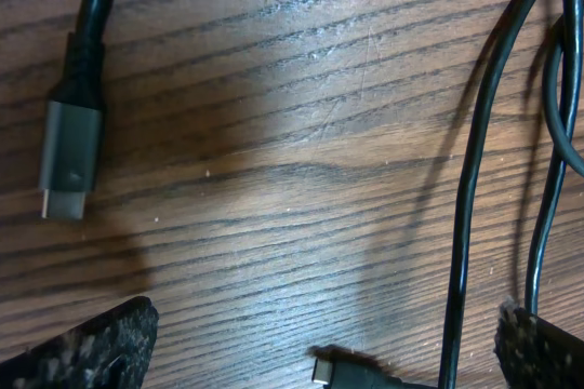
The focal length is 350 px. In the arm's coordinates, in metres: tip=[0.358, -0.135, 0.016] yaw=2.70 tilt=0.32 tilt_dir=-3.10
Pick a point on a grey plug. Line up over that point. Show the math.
Grey plug: pixel (66, 157)
Going straight down, the gripper lands at: (306, 272)
Gap right in the picture ~ -0.059 m
Gap up in the picture ~ 0.044 m
Picture right, in the arm's axes = (cos(yaw), sin(yaw)) = (cos(2.70), sin(2.70)) = (-0.904, 0.427)
Picture up, in the arm's axes = (-sin(yaw), cos(yaw)) = (-0.427, -0.904)
Move = gap right * picture right + gap up * picture up = -0.059 * (-0.904, 0.427) + 0.044 * (-0.427, -0.904) = (0.035, -0.065) m
New position = tip + move = (0.358, -0.135) + (0.035, -0.065) = (0.393, -0.200) m
Distance to move = sqrt(0.035**2 + (-0.065)**2) = 0.074 m
Already lined up (within 0.02 m)? 0.074 >= 0.02, so no
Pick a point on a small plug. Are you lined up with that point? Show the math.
Small plug: pixel (346, 372)
Going straight down, the gripper lands at: (306, 272)
Gap right in the picture ~ 0.014 m
Gap up in the picture ~ -0.042 m
Picture right, in the arm's axes = (cos(yaw), sin(yaw)) = (cos(2.70), sin(2.70)) = (-0.904, 0.427)
Picture up, in the arm's axes = (-sin(yaw), cos(yaw)) = (-0.427, -0.904)
Move = gap right * picture right + gap up * picture up = 0.014 * (-0.904, 0.427) + (-0.042) * (-0.427, -0.904) = (0.005, 0.044) m
New position = tip + move = (0.358, -0.135) + (0.005, 0.044) = (0.363, -0.091) m
Distance to move = sqrt(0.005**2 + 0.044**2) = 0.044 m
Lined up (within 0.02 m)? 0.044 >= 0.02, so no
